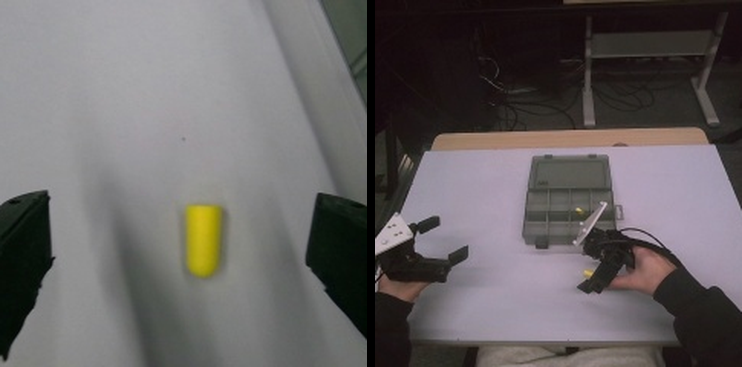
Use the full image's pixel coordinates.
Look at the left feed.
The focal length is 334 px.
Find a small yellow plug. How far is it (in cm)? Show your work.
Position in the image: (204, 239)
Endpoints: (204, 205), (204, 277)
Size in pixels = 277 - 205 = 72 px
Real size ≈ 2.4 cm
Depth = focal length · real size / size in pixels = 334 · 2.4 / 72 = 11.1 cm
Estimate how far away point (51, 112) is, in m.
0.135
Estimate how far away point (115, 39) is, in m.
0.135
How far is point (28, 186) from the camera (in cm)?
13.2
